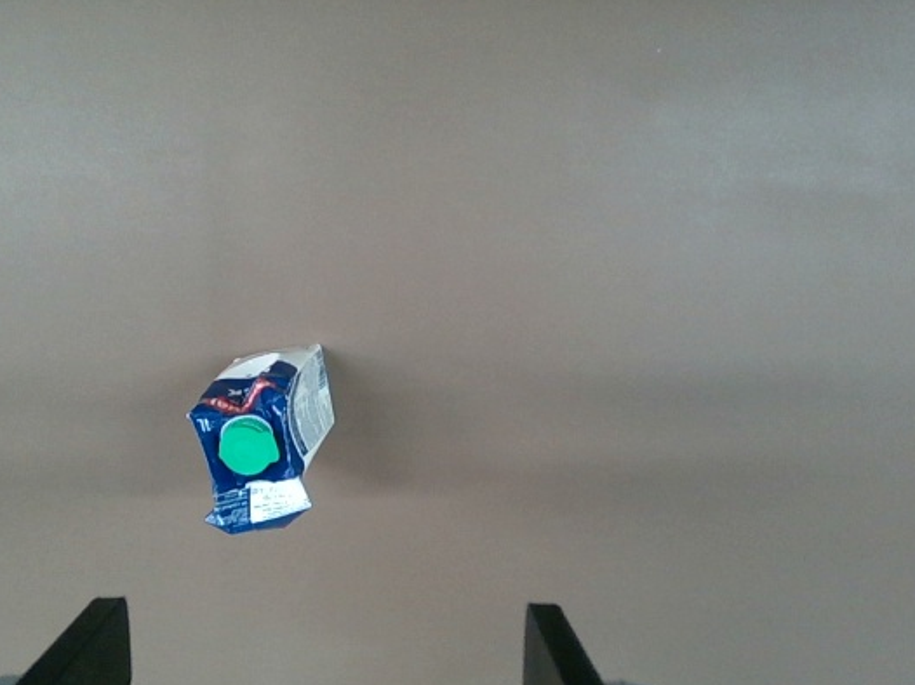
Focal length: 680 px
Input: From the tips of the fingers, how far forward along the approach axis is the green cap, in cm? Number only.
Output: 21.8
